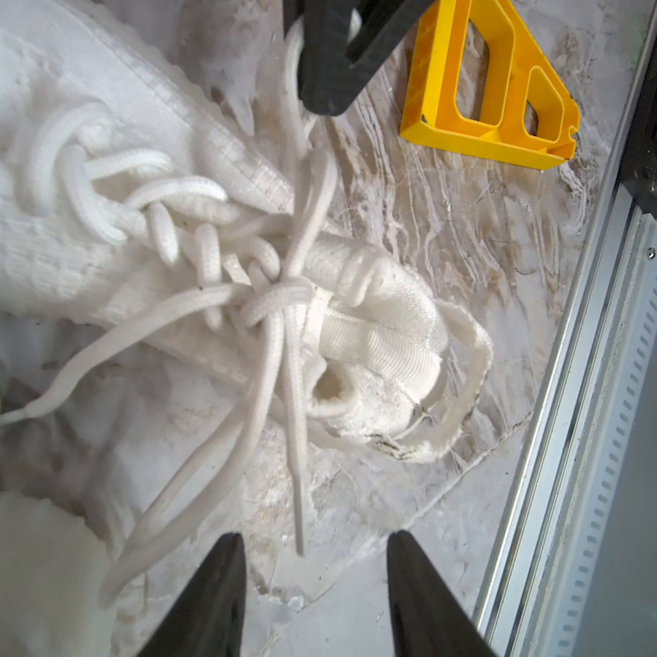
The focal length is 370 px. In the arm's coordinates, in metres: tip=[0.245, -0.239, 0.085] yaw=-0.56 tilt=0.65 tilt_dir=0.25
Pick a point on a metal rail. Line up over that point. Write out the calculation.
Metal rail: pixel (594, 398)
Going straight down, the gripper lands at: (239, 464)
Gap right in the image ~ 0.285 m
Gap up in the image ~ 0.004 m
Image right, in the arm's axes = (cos(yaw), sin(yaw)) = (cos(-0.56), sin(-0.56)) = (0.847, -0.531)
Image up, in the arm's axes = (-sin(yaw), cos(yaw)) = (0.531, 0.847)
Move = gap right * image right + gap up * image up = 0.285 * (0.847, -0.531) + 0.004 * (0.531, 0.847) = (0.244, -0.148) m
New position = tip + move = (0.245, -0.239) + (0.244, -0.148) = (0.489, -0.387) m
Distance to move = sqrt(0.244**2 + (-0.148)**2) = 0.285 m
Lined up before the move (within 0.02 m)? 0.285 >= 0.02, so no
